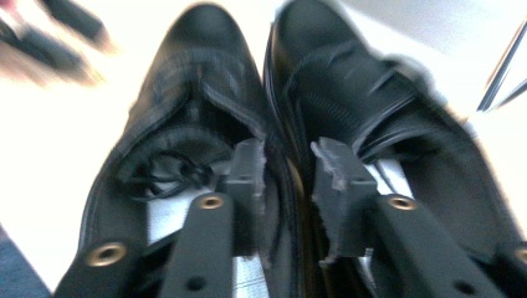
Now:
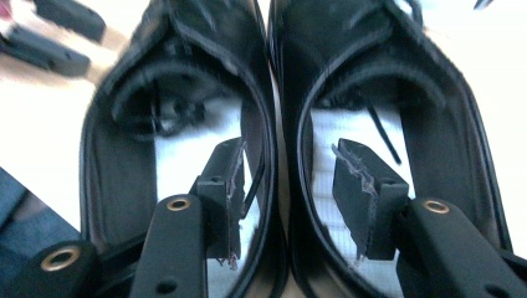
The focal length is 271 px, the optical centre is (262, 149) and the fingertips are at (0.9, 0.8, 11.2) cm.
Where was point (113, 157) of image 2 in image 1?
[112, 215]
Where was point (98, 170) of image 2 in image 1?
[98, 224]
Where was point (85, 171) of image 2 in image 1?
[88, 222]
